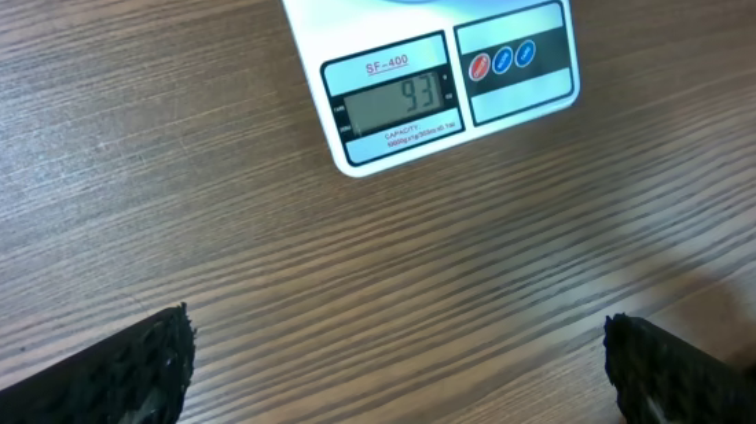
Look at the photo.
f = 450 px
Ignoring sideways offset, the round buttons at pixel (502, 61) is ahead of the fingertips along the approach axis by 0.178 m.
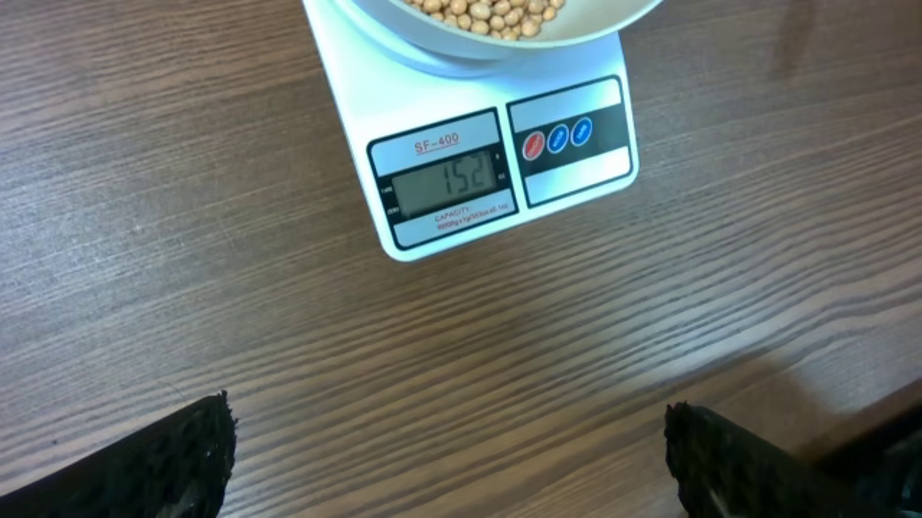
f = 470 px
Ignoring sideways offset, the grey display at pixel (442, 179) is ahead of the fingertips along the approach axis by 0.155 m.
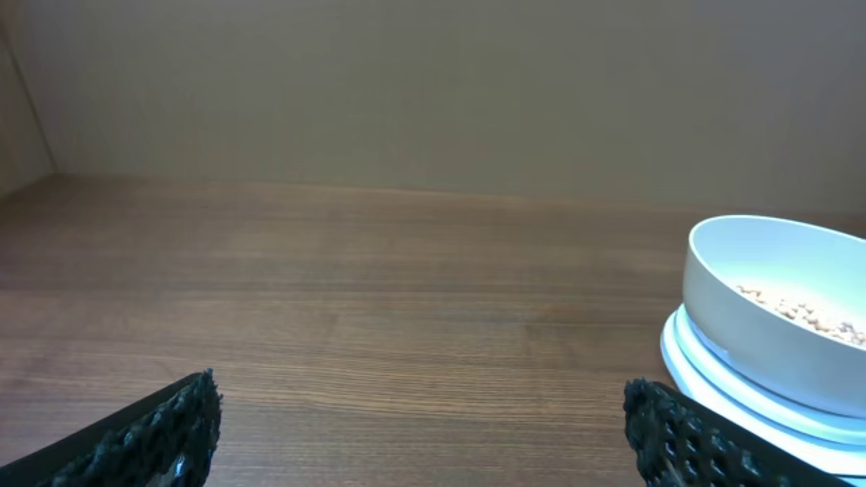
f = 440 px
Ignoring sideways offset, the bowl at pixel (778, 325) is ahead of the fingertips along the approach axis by 0.127 m.
